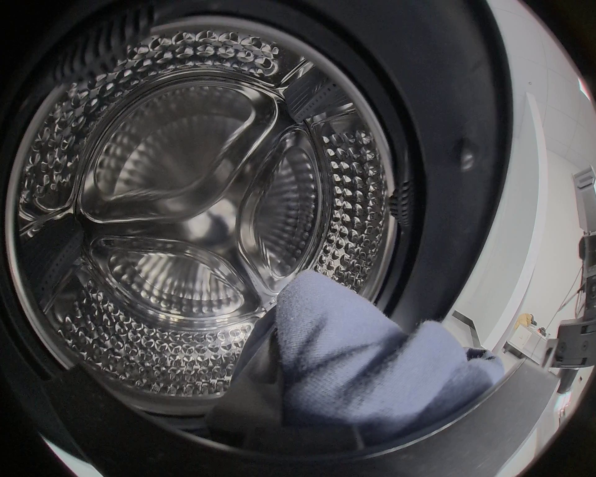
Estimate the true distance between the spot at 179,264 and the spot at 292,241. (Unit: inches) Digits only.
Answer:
9.7
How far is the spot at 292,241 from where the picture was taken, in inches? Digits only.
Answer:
15.1
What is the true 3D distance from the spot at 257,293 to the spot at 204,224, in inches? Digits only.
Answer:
7.9
